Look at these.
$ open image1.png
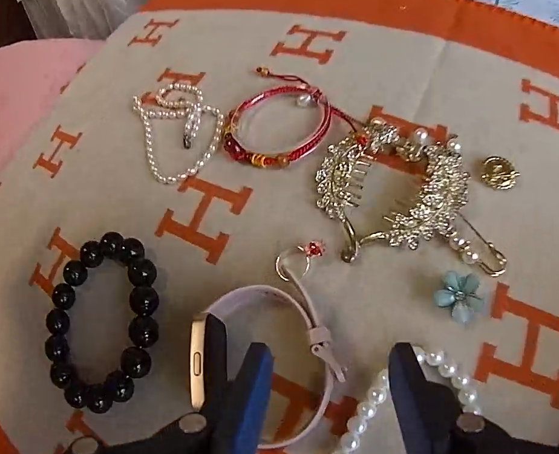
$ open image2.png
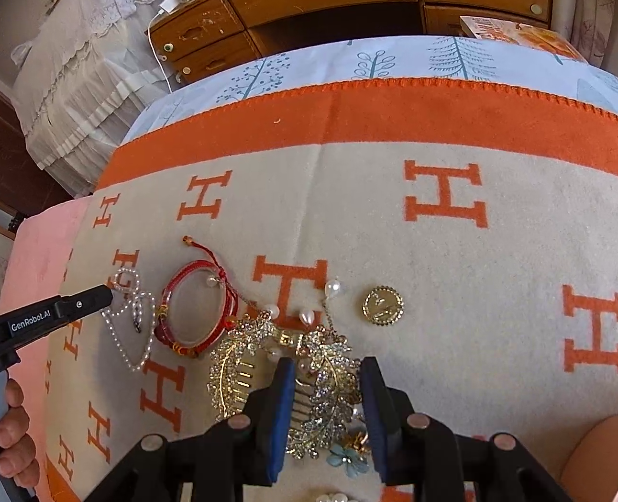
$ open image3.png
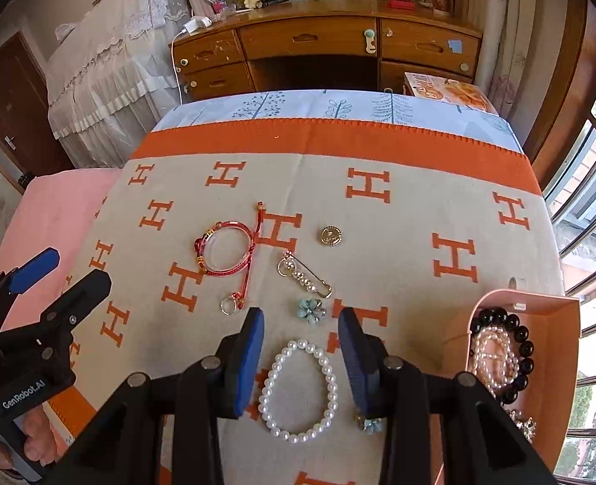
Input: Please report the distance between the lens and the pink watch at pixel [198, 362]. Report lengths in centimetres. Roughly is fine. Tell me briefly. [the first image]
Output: Estimated at 14 cm.
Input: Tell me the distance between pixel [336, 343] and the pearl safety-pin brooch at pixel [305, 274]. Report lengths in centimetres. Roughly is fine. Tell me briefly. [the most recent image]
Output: Just about 7 cm.
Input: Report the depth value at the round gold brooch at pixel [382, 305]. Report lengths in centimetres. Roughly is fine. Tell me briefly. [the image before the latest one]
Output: About 14 cm.
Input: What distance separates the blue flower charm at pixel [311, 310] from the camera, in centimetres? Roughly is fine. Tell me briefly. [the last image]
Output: It's about 20 cm away.
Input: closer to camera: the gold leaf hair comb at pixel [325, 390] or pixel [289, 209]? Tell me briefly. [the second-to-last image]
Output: The gold leaf hair comb at pixel [325, 390], by the look of it.
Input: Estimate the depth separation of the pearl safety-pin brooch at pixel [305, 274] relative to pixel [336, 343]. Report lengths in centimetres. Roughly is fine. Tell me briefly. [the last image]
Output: Depth difference is 3 cm.
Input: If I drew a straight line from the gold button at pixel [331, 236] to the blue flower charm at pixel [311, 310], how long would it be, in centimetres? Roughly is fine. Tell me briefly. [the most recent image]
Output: Roughly 7 cm in a straight line.
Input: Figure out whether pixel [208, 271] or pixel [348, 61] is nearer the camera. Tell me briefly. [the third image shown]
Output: Pixel [208, 271] is closest.
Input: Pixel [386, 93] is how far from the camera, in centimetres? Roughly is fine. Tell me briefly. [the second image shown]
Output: It's roughly 20 cm from the lens.
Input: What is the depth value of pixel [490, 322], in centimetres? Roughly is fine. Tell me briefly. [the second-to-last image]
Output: I'd estimate 12 cm.
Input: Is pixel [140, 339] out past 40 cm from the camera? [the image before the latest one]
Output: no
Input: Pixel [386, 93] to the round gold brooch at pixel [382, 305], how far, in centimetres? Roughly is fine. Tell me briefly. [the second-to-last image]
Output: About 17 cm, straight-line.
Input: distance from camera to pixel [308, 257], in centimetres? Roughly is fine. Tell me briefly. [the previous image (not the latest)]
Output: About 16 cm from the camera.
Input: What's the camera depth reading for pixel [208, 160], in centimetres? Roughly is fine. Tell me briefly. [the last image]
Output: It's roughly 33 cm from the lens.
